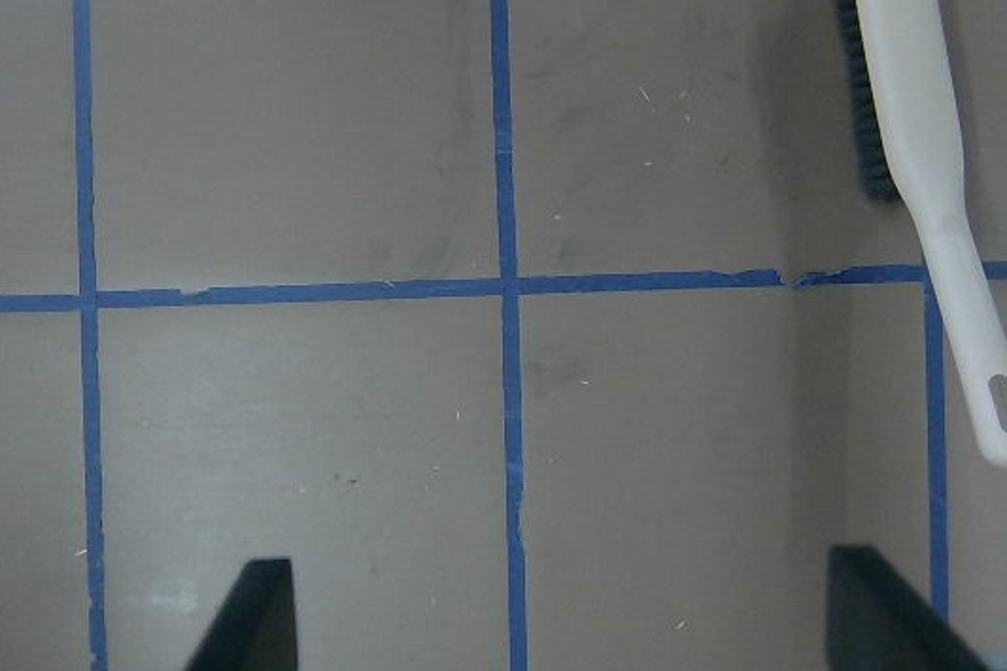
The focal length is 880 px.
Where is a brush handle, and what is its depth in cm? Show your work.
Location: (1004, 431)
Edges: (952, 349), (1003, 335)
Span in pixels = sqrt((1003 - 952)^2 + (349 - 335)^2) = 53 px
Real span ≈ 2.4 cm
Distance = focal length * real span / span in pixels = 880 * 2.4 / 53 = 39.8 cm
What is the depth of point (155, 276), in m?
0.505
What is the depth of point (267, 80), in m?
0.502
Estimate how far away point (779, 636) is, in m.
0.492
